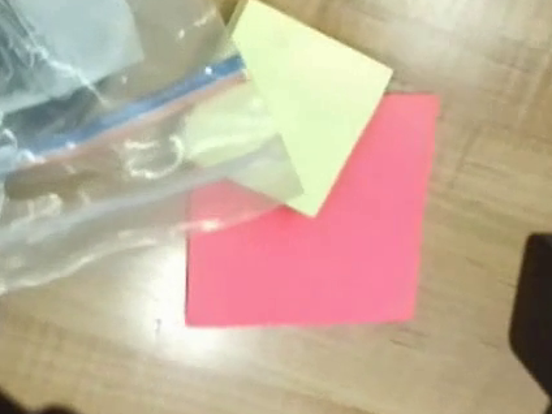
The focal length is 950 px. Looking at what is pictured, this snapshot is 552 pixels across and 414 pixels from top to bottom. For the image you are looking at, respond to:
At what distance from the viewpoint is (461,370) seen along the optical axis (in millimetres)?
358

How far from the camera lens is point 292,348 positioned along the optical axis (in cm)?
33.7

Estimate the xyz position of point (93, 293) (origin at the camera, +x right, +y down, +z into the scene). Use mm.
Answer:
(-60, 29, 310)

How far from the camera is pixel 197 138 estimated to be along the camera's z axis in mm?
291

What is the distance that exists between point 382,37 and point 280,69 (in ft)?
0.120

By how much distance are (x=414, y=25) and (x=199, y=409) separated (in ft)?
0.481

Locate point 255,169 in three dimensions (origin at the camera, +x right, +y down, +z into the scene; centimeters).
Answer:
(-0.7, -1.2, 30.0)

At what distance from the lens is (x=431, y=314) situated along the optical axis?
1.138 ft

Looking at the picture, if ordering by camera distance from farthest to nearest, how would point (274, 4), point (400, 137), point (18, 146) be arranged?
point (400, 137)
point (274, 4)
point (18, 146)

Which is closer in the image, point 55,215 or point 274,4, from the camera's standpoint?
point 55,215

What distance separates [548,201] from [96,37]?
0.179 meters

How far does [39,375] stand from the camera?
0.315 m

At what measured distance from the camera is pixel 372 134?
1.034 ft

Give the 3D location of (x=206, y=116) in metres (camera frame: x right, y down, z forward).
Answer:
(-0.021, -0.028, 0.291)

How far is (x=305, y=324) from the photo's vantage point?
0.333 meters

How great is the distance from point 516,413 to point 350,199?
10.9cm

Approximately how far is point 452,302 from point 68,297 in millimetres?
132

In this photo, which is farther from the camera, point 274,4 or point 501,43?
point 501,43

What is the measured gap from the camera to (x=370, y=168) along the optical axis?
31.9cm

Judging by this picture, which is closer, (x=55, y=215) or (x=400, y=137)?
(x=55, y=215)

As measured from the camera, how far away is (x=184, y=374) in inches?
12.96

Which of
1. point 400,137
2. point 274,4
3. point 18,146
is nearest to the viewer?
point 18,146

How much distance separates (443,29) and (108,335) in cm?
14.5
